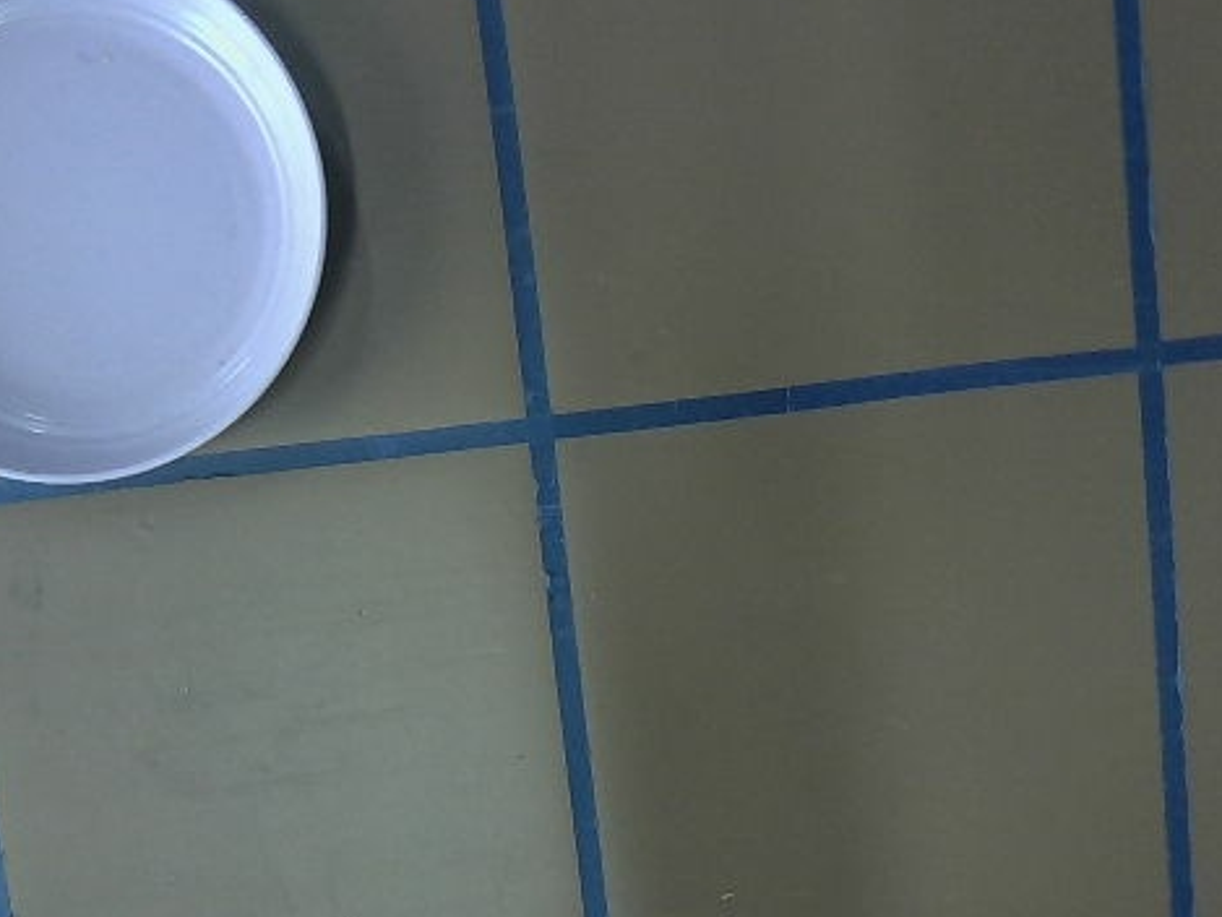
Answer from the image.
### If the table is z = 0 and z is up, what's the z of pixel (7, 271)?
It's 0.0 in up.

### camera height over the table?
The camera is at 18.7 in.

